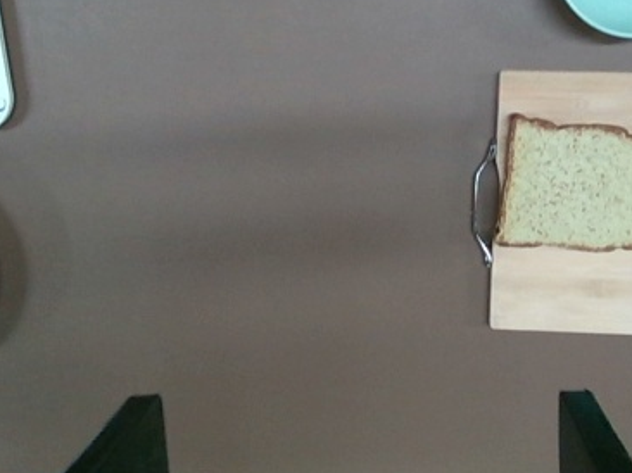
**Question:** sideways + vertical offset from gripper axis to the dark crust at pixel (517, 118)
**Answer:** right by 0.108 m and up by 0.047 m

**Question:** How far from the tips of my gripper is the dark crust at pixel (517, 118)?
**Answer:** 0.433 m

